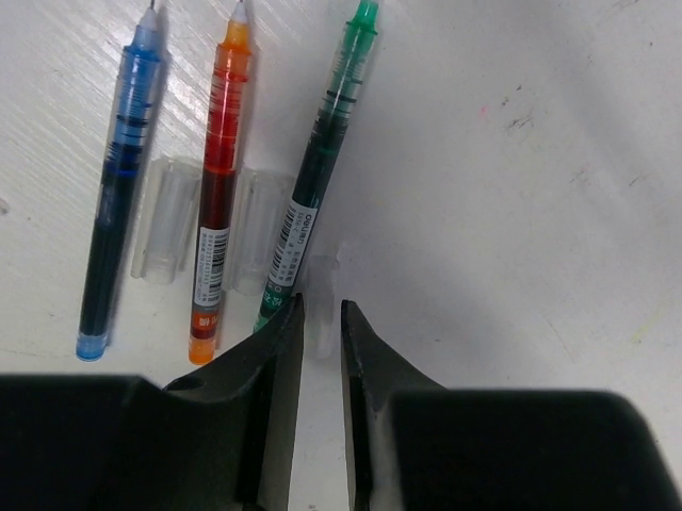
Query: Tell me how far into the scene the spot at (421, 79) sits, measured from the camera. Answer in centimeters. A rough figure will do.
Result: I'd estimate 12 cm.
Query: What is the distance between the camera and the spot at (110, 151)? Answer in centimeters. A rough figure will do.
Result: 12 cm from the camera.
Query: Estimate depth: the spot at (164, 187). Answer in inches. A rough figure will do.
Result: Approximately 5 in.
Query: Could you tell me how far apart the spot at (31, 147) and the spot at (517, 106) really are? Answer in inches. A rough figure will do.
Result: Straight line: 6 in.
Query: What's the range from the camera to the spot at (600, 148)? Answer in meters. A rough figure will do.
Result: It's 0.13 m away.
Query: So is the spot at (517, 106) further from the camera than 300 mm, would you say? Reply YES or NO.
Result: NO
